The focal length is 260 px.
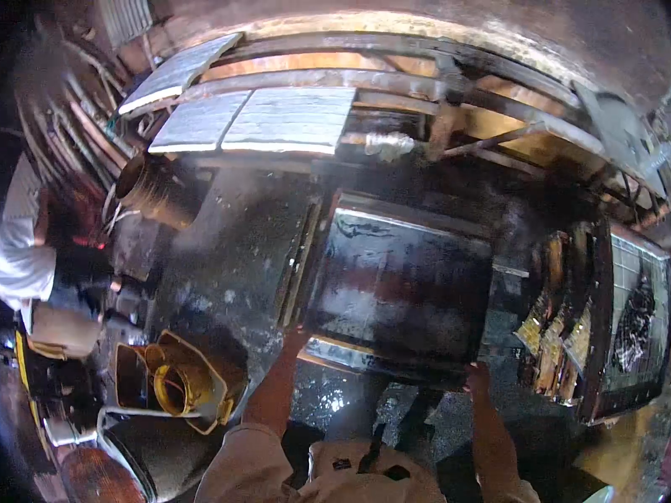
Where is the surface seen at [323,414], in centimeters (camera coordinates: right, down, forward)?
(-7.9, 89.0, 121.0)

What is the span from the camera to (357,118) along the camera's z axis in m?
1.29

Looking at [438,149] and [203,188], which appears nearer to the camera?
[438,149]

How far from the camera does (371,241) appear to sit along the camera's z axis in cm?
77.5

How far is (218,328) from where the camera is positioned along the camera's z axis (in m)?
1.40

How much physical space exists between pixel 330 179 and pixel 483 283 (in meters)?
0.88

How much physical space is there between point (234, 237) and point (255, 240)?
0.15 m

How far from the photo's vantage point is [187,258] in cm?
152.7

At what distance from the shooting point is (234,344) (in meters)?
1.35

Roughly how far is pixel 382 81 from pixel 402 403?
4.520 feet

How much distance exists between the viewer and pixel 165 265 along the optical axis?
154.4 centimetres

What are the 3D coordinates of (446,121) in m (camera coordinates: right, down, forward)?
(0.355, -0.430, 0.713)

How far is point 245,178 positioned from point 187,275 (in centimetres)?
74.9

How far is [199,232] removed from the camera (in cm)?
155.8

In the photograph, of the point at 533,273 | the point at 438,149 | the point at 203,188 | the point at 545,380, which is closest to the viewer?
the point at 545,380

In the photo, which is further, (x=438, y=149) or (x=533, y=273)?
(x=533, y=273)

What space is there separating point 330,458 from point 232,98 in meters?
1.54

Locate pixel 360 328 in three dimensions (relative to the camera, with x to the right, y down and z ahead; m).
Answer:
(0.070, 0.218, 0.706)

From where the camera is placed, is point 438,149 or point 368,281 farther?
point 438,149

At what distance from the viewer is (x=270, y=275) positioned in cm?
143.5

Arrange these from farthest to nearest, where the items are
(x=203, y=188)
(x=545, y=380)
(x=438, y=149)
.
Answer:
(x=203, y=188)
(x=438, y=149)
(x=545, y=380)

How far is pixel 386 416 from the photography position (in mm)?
1118

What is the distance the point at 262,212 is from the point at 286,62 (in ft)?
2.94
